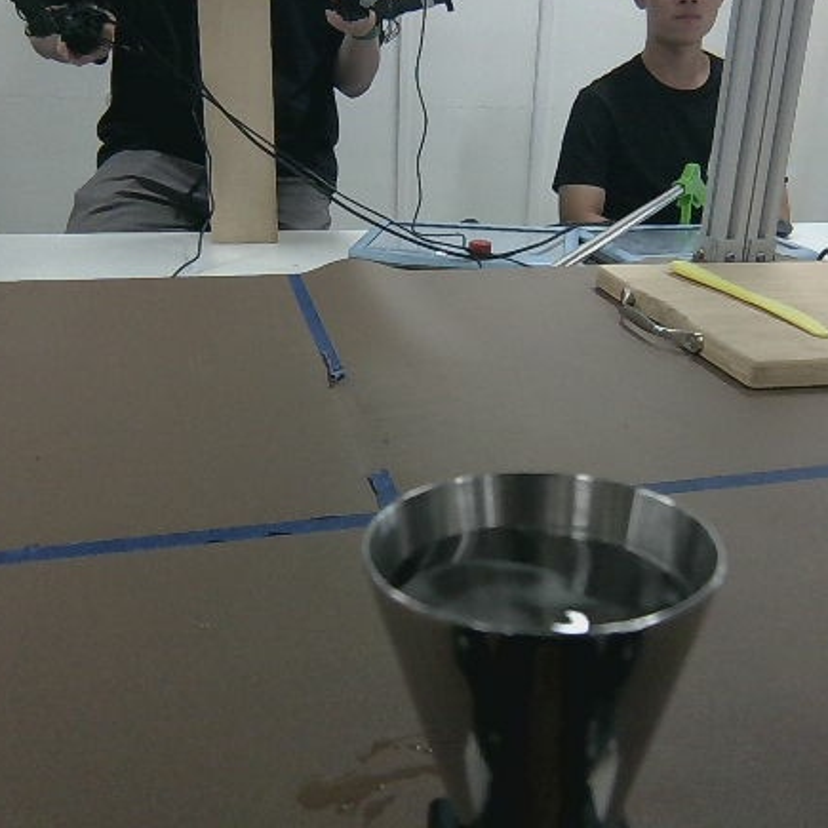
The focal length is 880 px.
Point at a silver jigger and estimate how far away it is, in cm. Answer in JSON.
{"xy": [545, 598], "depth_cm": 18.0}
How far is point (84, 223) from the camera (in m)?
1.395
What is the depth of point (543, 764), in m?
0.144
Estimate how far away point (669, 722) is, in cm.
25.6
